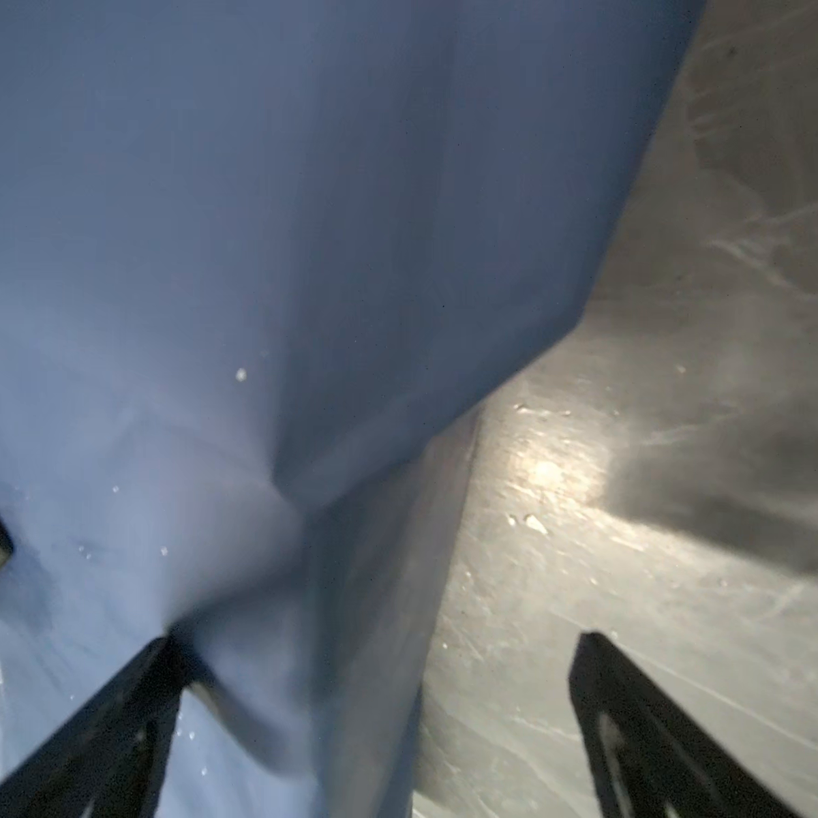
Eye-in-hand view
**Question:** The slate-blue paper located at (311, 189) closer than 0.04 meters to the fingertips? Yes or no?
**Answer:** no

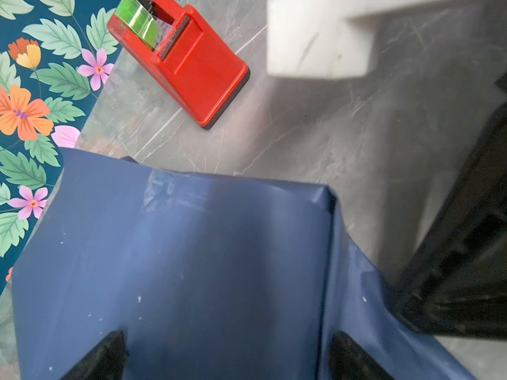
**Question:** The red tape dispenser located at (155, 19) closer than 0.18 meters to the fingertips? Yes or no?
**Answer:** no

